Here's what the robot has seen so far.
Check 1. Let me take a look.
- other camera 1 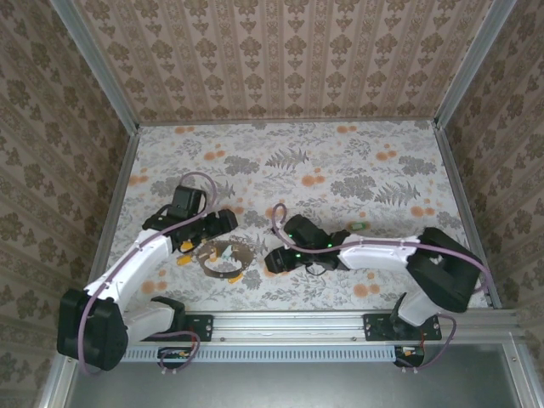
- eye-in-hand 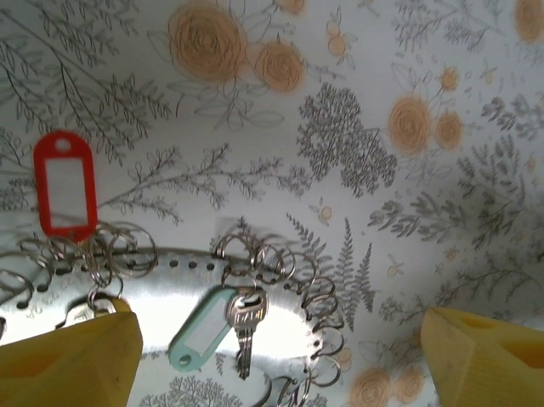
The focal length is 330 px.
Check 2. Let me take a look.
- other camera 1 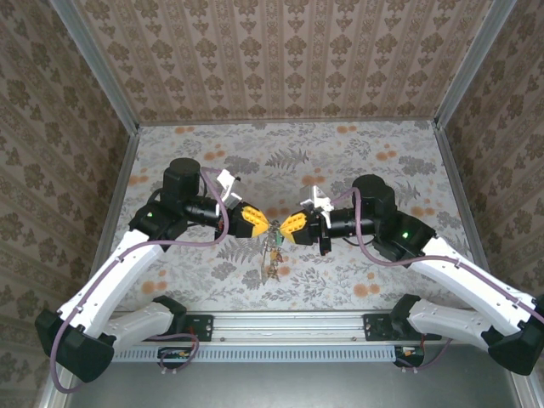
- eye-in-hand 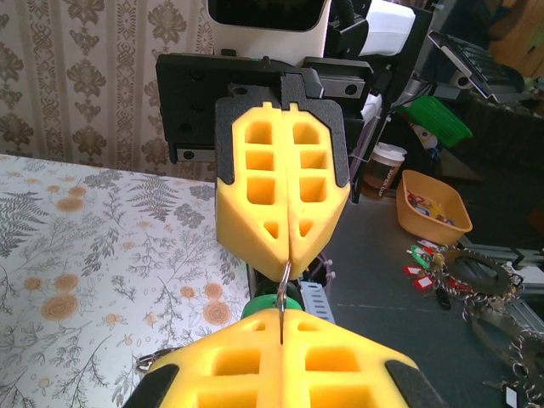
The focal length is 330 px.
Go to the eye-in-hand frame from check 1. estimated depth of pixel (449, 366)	0.081 metres.
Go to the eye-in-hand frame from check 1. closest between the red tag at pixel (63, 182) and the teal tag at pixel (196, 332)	The red tag.
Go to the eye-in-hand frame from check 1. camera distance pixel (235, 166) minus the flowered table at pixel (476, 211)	-0.095 metres.
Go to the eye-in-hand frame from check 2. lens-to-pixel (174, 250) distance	0.554 metres.
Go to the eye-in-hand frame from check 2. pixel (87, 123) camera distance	0.692 metres.
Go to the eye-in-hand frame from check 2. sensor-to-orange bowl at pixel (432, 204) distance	0.927 metres.
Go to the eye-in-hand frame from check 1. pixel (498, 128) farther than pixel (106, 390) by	0.202 metres.
